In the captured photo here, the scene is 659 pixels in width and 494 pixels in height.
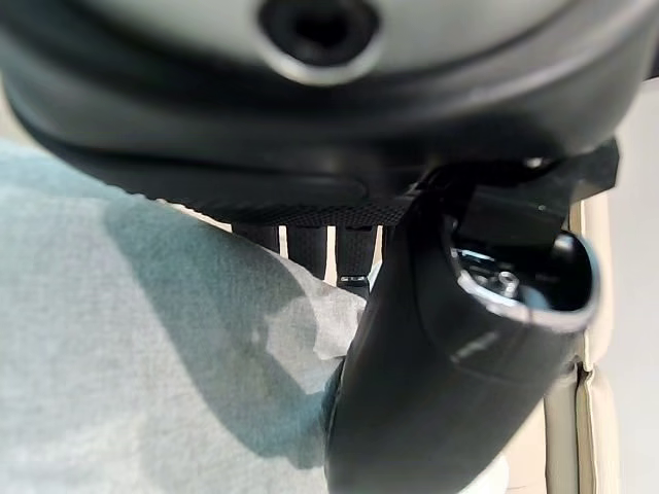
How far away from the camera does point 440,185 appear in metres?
0.07

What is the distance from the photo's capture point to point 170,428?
7.7 cm

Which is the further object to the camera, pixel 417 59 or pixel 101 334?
pixel 101 334

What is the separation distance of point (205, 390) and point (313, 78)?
0.08 meters

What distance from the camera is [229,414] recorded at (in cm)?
8.6

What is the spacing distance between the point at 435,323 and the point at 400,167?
0.03 metres

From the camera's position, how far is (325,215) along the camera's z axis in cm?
8.5

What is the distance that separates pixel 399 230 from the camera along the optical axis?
0.246ft

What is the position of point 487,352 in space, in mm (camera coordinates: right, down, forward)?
(28, 18, 62)

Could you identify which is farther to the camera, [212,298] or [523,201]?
[212,298]

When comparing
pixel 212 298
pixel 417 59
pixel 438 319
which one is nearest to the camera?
pixel 417 59

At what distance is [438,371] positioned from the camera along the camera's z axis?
0.222 feet

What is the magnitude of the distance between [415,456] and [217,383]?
0.06 metres

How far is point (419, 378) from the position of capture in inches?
2.78

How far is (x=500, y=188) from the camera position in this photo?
61 mm

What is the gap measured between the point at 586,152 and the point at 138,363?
0.368ft

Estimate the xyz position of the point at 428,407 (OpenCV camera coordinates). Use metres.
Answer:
(0.019, 0.034, 0.072)

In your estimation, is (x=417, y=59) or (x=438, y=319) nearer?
(x=417, y=59)

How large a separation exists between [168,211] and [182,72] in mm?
59

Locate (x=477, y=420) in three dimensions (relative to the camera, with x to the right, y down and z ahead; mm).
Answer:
(30, 37, 71)

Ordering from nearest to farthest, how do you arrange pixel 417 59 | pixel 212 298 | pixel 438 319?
pixel 417 59 < pixel 438 319 < pixel 212 298

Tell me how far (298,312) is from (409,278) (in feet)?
0.16

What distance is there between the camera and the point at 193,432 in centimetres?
8.0
